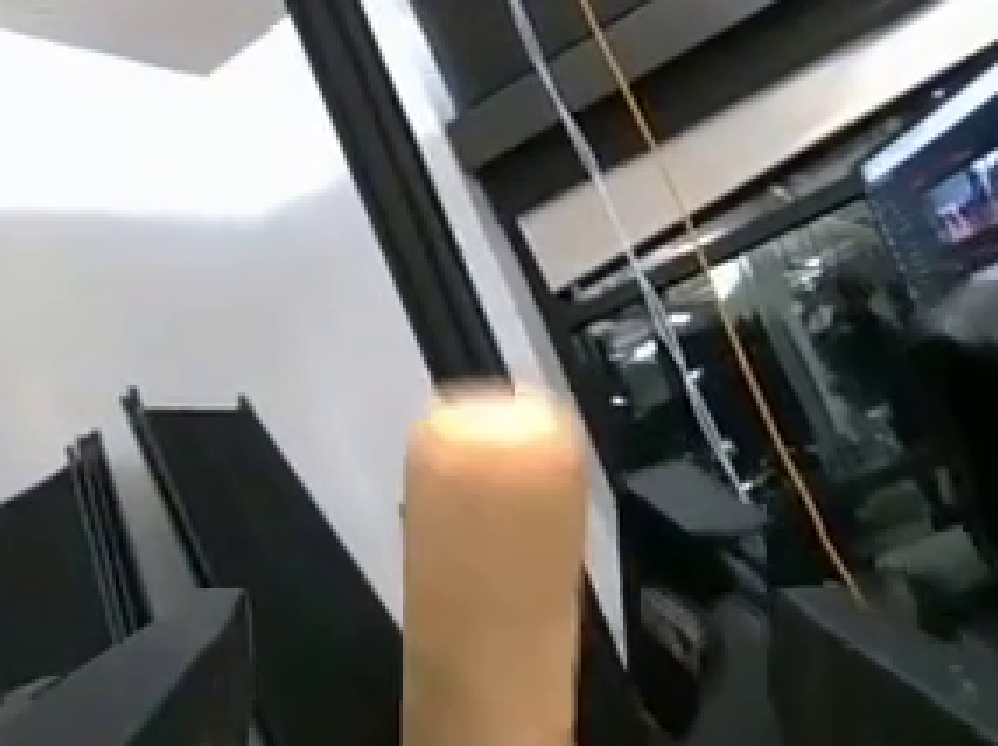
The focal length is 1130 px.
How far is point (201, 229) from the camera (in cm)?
347.3
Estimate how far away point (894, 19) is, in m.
3.650
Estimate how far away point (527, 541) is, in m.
0.101
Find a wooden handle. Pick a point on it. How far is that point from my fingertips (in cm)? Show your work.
Where the fingertips would meet: at (535, 627), depth ≈ 10.9 cm
Wooden handle: at (499, 481), depth ≈ 10.0 cm
Forward = object depth − fingertip depth = 10.0 − 10.9 = -0.9 cm
Right of the fingertips ≈ -0.4 cm
Down from the fingertips ≈ -1.4 cm
Total distance = √(forward² + right² + down²) = √((-0.9)² + (-0.4)² + (-1.4)²) = 1.7 cm
